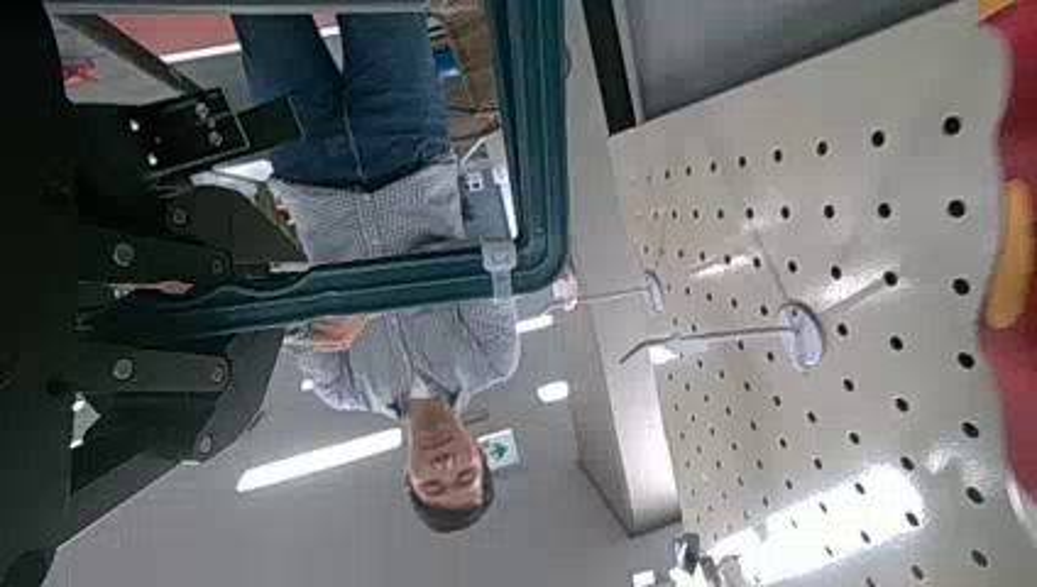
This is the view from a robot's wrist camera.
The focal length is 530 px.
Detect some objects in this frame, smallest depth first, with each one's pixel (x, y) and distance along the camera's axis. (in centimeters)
- white pegboard: [857, 184]; 22.5 cm
- white pegboard hook: [800, 331]; 28.1 cm
- green exit sign: [502, 448]; 334.8 cm

